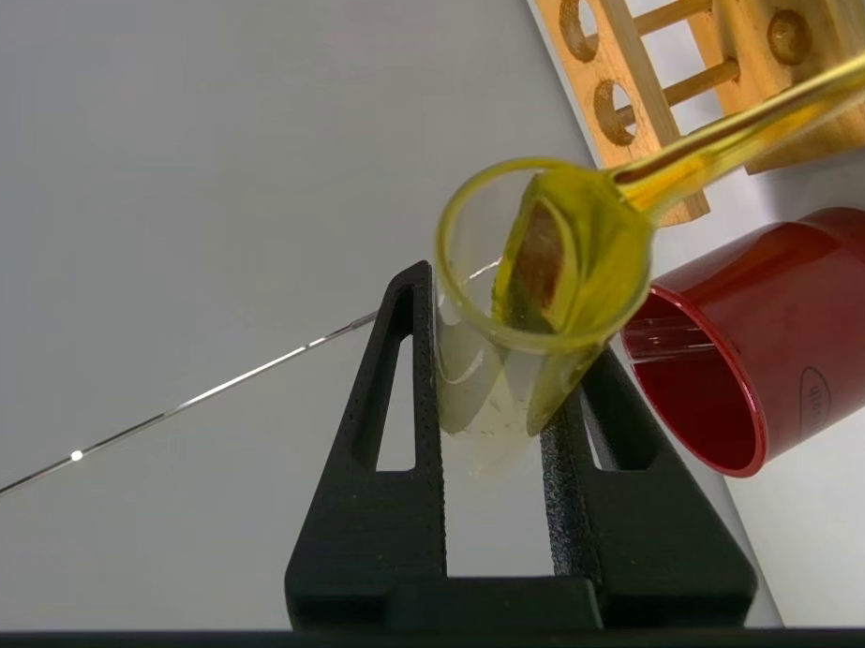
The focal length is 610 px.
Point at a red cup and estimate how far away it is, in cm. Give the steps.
Pixel: (816, 304)
Opposite edges: (735, 242), (842, 417)
Size in pixels = √((842 − 735)² + (417 − 242)²) = 205 px
True size ≈ 7.3 cm
Distance = focal length × true size / size in pixels = 610 × 7.3 / 205 = 21.7 cm
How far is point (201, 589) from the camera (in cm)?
40.4
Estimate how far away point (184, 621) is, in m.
0.405
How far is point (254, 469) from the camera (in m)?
0.404
